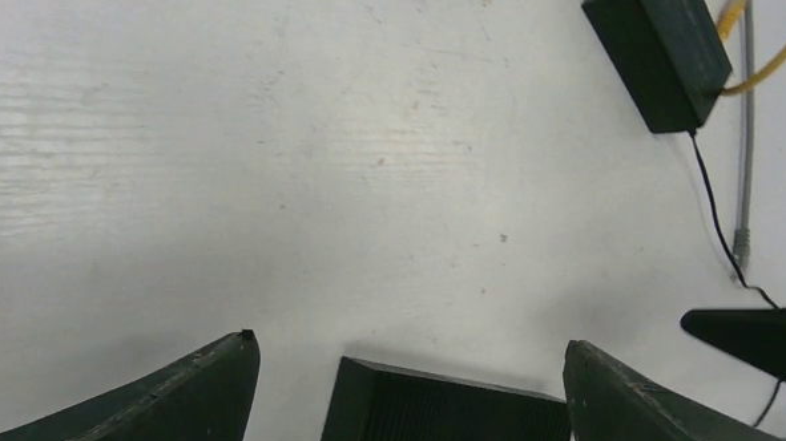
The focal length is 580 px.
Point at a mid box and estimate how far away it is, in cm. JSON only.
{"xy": [657, 37], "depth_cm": 32.5}
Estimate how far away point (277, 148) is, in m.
0.233
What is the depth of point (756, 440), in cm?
8.2
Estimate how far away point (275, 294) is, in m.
0.237
